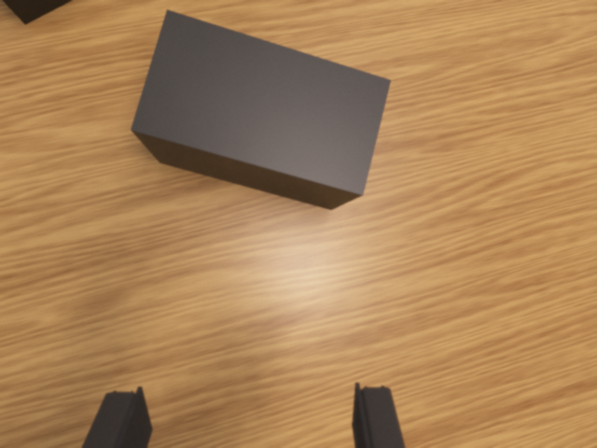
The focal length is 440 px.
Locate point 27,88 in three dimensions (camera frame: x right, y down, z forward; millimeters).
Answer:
(-137, -69, 220)

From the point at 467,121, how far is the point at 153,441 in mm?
241

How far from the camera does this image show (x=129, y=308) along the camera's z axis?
0.219 metres

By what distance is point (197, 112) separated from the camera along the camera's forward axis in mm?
169

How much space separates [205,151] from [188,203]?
6.3 centimetres

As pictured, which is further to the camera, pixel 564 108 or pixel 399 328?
pixel 564 108

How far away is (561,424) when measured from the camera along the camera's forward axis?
246 mm

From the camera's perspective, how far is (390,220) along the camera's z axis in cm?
24.1

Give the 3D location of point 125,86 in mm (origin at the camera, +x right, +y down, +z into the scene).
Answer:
(-90, -72, 226)

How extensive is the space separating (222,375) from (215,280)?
49 millimetres

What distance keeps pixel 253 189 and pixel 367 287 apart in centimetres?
8.1

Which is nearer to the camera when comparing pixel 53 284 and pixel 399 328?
pixel 53 284

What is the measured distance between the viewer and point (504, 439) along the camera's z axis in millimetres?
241

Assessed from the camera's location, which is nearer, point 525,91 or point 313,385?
point 313,385

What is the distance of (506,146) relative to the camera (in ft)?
0.830

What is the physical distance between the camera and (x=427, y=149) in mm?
246

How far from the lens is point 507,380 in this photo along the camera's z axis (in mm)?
244

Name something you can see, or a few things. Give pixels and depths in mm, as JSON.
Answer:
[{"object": "block", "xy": [259, 113], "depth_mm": 172}]
